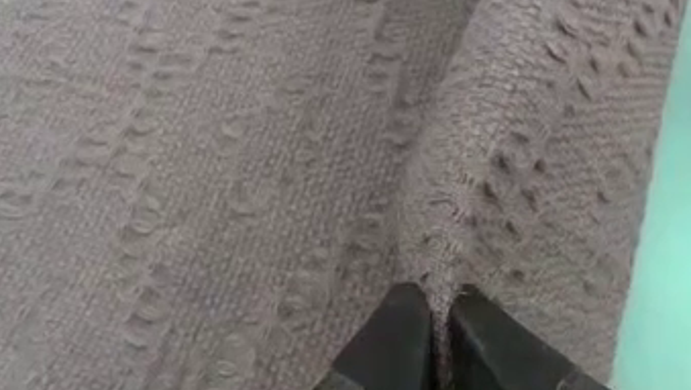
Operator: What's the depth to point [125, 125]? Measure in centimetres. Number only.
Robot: 16.6
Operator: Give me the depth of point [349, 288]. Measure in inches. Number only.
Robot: 5.9
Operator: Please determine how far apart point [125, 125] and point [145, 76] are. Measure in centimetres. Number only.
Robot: 1.4
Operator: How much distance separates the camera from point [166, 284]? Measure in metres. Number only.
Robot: 0.149
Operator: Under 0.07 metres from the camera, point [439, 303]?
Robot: no
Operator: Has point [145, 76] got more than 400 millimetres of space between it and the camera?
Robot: no
